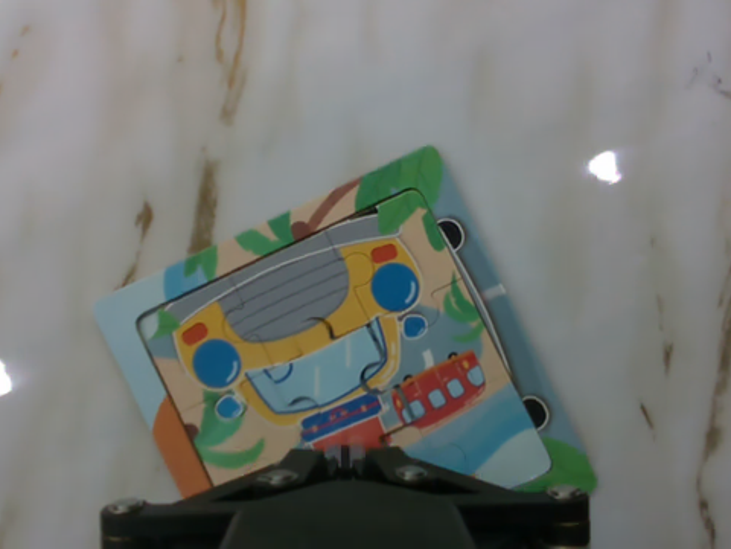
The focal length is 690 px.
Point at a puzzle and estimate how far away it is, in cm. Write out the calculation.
Location: (328, 336)
Opposite edges: (173, 475), (514, 316)
Apparent size = √((514 - 173)² + (475 - 316)²) = 376 px
Real size ≈ 14.4 cm
Distance = focal length × real size / apparent size = 690 × 14.4 / 376 = 26.4 cm
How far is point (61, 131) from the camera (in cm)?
26.8
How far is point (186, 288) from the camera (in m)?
0.263
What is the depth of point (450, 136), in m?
0.267
